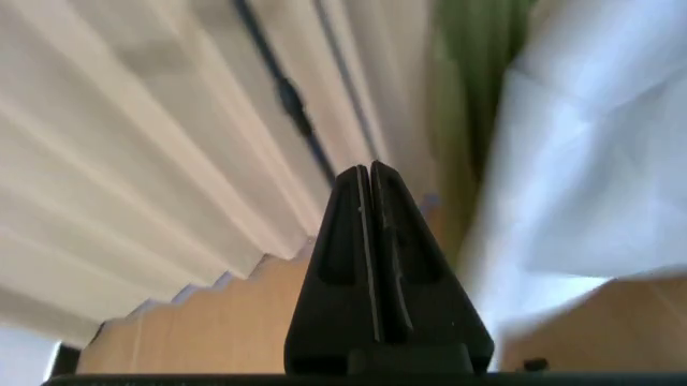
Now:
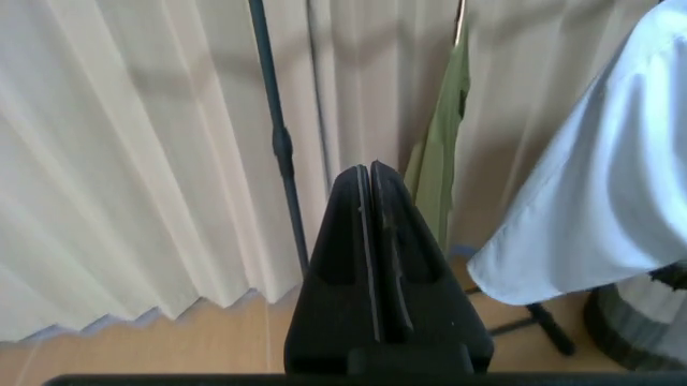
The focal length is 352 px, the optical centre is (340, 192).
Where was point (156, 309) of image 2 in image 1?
[227, 273]
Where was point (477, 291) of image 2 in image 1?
hidden
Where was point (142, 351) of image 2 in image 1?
[226, 311]
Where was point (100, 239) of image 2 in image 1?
[155, 224]
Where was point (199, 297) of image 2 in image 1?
[263, 254]
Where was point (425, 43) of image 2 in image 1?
out of view
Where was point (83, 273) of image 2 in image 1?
[153, 256]
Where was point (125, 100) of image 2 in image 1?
[123, 85]
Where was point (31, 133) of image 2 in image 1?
[53, 141]
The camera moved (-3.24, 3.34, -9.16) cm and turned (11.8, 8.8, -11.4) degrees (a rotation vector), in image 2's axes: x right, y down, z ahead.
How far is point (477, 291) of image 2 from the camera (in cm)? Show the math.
Same point in image 1: hidden, so can't triangulate
Estimated depth ≈ 125.8 cm
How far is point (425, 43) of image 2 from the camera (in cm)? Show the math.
Same point in image 1: out of view, so can't triangulate
Estimated depth ≈ 84.2 cm
